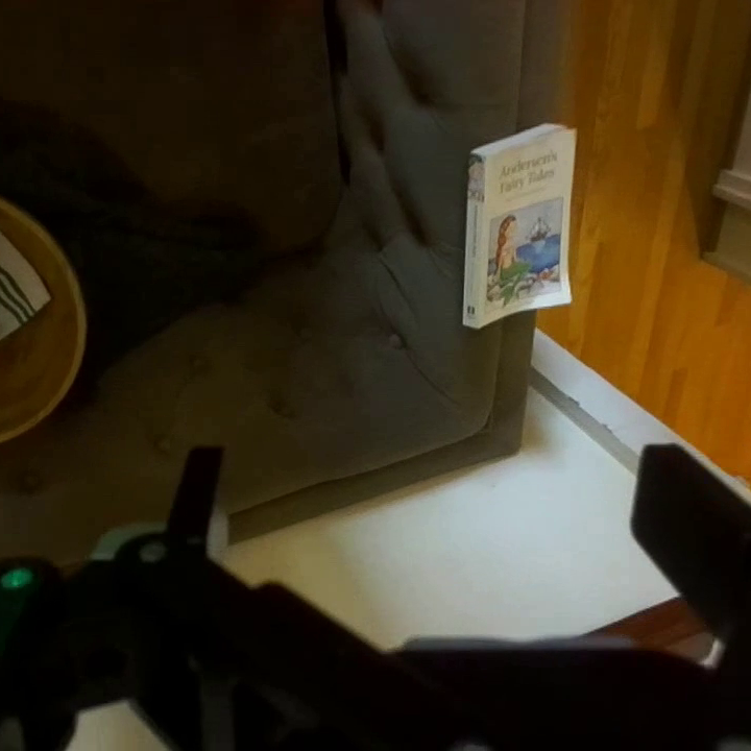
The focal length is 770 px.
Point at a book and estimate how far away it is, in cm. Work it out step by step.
Location: (522, 223)
Edges: (515, 314), (521, 132)
Size in pixels = sqrt((521 - 515)^2 + (314 - 132)^2) = 182 px
Physical size: about 20.9 cm
Depth = focal length * physical size / size in pixels = 770 * 20.9 / 182 = 88.4 cm
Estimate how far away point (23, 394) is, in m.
0.873
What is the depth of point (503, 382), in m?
1.038
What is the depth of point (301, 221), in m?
1.059
